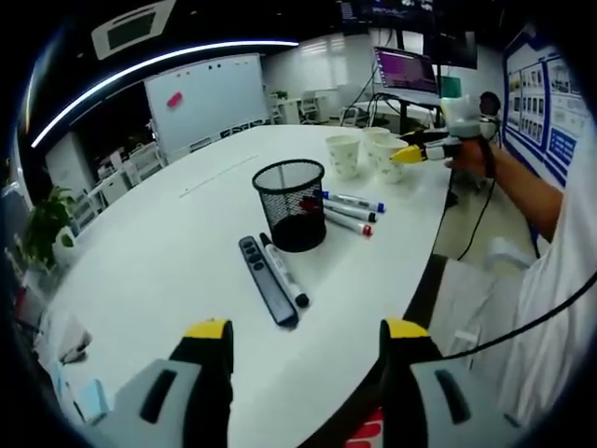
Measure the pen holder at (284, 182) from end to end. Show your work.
Actual size ≈ 12.6 cm
Edges: (287, 161), (290, 251)
Size in pixels = √((290 − 287)² + (251 − 161)²) = 90 px
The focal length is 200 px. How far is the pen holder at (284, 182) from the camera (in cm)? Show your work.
Distance = focal length × actual size ÷ size in pixels = 200 × 12.6 ÷ 90 = 28.0 cm
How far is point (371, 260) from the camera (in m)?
0.236
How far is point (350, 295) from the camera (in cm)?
20.4
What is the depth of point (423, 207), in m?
0.302
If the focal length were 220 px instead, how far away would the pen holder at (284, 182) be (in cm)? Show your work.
Distance = focal length × actual size ÷ size in pixels = 220 × 12.6 ÷ 90 = 30.8 cm
